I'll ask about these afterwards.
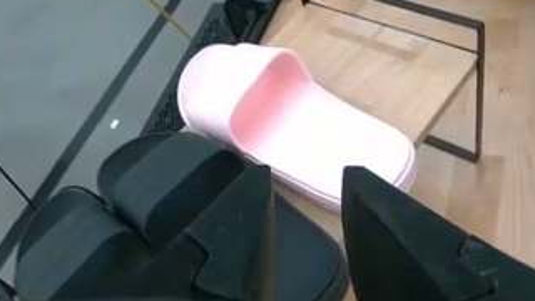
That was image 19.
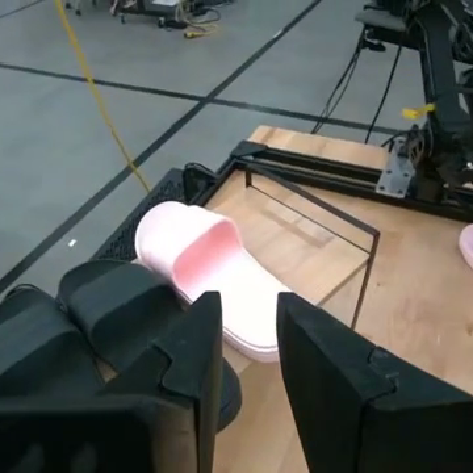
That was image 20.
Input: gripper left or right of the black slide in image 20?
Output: right
